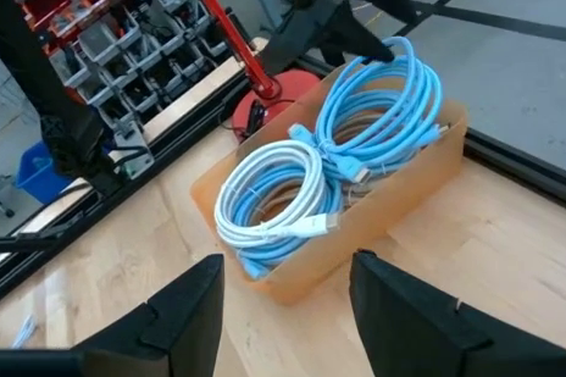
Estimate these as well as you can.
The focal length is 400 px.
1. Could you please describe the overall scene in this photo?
A wooden work surface holds an open, orange-tan bin filled with coiled blue and white cables, with dark gripper fingers at the bottom of the view. Another dark robotic gripper reaches in from the top, near the blue coil. Behind the table edge are a red-framed rack of grey containers, a blue bin and a grey floor.
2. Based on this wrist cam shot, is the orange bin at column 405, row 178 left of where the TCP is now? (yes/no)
No
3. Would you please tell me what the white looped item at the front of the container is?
A coiled white cable
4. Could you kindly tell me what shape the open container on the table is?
The container is roughly rectangular and elongated.
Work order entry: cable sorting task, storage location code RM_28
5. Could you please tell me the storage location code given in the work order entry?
The storage location code is RM_28.
